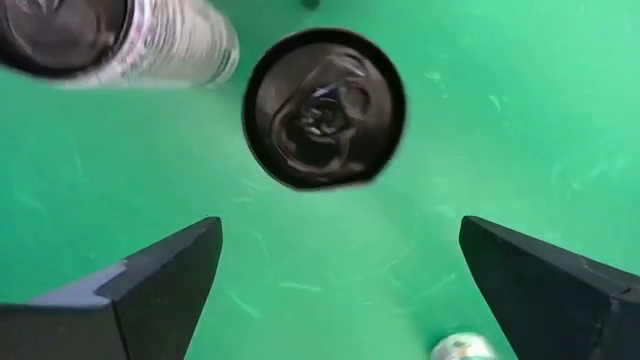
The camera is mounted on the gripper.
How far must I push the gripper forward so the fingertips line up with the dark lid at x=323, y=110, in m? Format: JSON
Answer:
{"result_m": 0.053}
